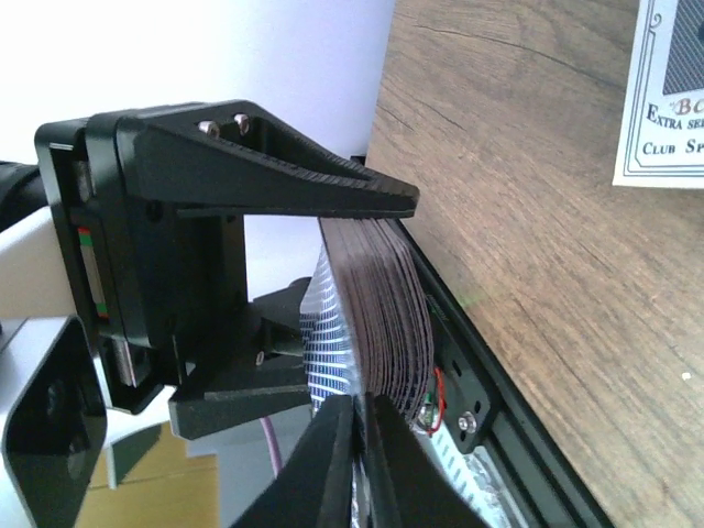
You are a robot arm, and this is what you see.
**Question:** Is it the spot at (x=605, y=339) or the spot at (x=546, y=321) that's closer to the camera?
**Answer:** the spot at (x=605, y=339)

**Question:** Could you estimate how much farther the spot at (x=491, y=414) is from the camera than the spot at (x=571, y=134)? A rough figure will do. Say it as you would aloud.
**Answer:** three inches

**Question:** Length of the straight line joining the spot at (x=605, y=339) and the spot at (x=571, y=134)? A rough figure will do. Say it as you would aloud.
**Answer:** four inches

